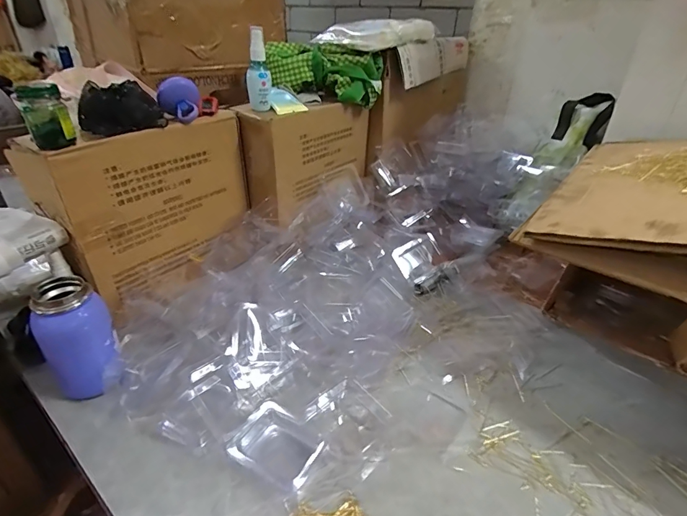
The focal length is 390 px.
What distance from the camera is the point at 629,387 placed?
52.5cm

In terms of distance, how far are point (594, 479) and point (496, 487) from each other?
108 millimetres

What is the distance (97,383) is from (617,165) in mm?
767

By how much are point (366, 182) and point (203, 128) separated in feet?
1.070

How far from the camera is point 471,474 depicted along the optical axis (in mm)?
416

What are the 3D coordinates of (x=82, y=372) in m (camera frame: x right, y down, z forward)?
(-0.316, 0.138, 0.473)

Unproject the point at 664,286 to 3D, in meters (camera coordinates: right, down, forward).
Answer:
(0.337, 0.030, 0.409)

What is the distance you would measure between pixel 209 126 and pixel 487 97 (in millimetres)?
726

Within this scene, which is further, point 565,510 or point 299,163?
point 299,163

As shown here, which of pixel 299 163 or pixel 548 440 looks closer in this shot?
pixel 548 440

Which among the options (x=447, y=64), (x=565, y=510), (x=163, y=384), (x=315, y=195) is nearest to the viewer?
(x=565, y=510)

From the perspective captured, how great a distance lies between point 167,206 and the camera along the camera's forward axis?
595 mm

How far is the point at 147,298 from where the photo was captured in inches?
23.43

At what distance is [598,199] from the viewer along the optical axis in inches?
19.65

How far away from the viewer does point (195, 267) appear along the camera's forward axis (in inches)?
26.54

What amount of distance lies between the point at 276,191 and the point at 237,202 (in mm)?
74

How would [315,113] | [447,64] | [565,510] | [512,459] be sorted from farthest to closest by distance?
[447,64] → [315,113] → [512,459] → [565,510]

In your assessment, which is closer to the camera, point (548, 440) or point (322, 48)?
point (548, 440)

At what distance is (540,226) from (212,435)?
1.516 ft

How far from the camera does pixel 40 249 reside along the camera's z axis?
494mm

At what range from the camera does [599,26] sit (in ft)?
2.571

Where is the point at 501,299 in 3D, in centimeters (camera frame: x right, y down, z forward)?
(27.0, 7.1, 66.7)

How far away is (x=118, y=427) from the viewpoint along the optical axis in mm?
459
